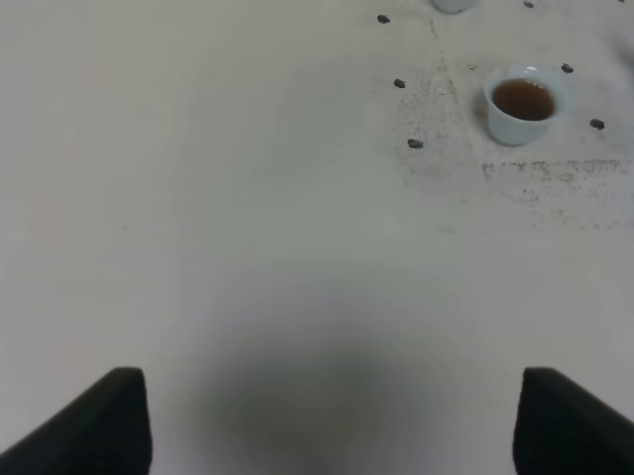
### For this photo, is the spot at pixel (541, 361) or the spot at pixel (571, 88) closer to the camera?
The spot at pixel (541, 361)

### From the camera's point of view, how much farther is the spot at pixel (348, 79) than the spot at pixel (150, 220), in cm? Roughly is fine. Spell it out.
Eight centimetres

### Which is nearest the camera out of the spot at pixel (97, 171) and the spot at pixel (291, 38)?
The spot at pixel (97, 171)

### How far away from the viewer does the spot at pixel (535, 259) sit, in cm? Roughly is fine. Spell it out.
Thirty-nine centimetres

